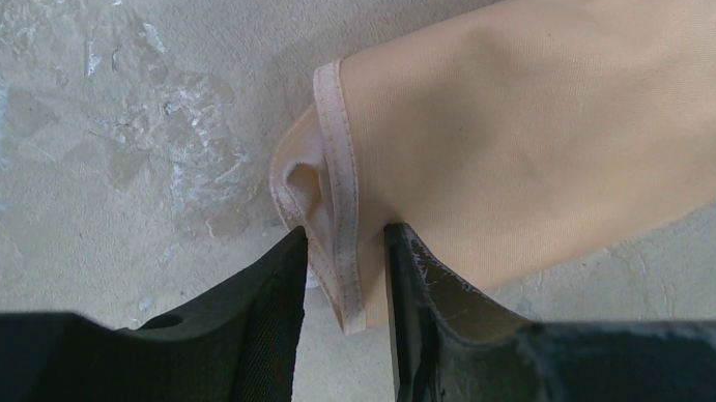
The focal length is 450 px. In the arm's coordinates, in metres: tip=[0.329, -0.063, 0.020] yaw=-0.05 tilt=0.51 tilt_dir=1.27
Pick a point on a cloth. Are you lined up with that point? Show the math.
Cloth: at (536, 127)
Where the gripper would land: (353, 232)
Error right in the picture ≈ 0.056 m
Error up in the picture ≈ 0.036 m
Picture right, in the arm's axes = (cos(yaw), sin(yaw)) = (cos(-0.05), sin(-0.05)) = (0.999, -0.050)
Picture up, in the arm's axes = (-sin(yaw), cos(yaw)) = (0.050, 0.999)
Move = error right × picture right + error up × picture up = 0.056 × (0.999, -0.050) + 0.036 × (0.050, 0.999) = (0.058, 0.033) m
New position = tip + move = (0.329, -0.063) + (0.058, 0.033) = (0.387, -0.030) m
Length of the move = √(0.058² + 0.033²) = 0.067 m
Lined up (within 0.02 m)? 0.067 ≥ 0.02, so no
